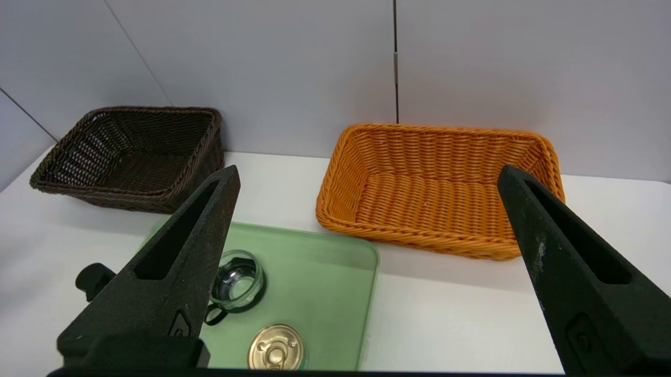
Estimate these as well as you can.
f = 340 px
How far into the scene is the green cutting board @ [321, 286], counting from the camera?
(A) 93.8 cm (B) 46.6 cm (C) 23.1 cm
B
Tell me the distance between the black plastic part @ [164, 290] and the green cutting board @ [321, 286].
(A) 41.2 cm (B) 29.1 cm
A
